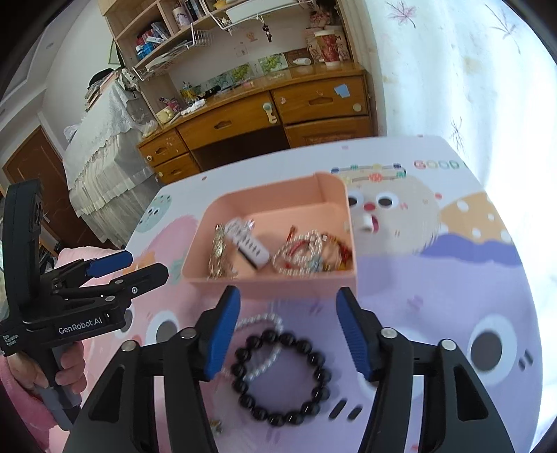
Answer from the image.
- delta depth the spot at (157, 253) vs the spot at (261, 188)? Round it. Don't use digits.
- Six centimetres.
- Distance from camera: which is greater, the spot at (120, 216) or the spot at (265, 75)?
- The spot at (120, 216).
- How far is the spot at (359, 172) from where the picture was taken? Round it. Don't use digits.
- Twenty-nine centimetres.
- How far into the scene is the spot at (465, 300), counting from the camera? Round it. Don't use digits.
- Fifteen centimetres.
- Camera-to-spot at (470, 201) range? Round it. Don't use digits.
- Twenty centimetres.
